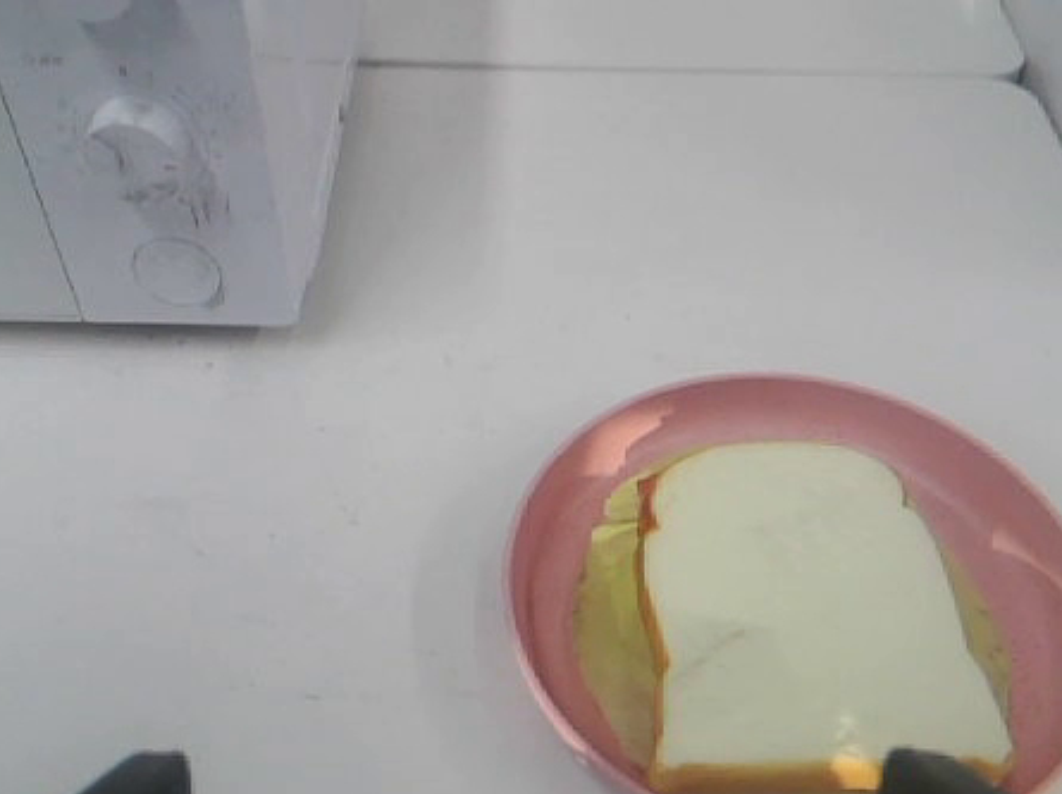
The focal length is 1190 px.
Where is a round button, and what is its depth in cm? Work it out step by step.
Position in the image: (177, 273)
Opposite edges: (134, 273), (220, 273)
Apparent span = 220 − 134 = 86 px
Real span ≈ 3.5 cm
Distance from the camera = focal length × real span / apparent span = 1190 × 3.5 / 86 = 48.4 cm
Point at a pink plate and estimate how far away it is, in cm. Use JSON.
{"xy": [1025, 561], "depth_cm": 44.9}
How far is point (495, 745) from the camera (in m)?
0.41
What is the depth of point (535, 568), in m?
0.45
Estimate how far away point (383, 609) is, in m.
0.45
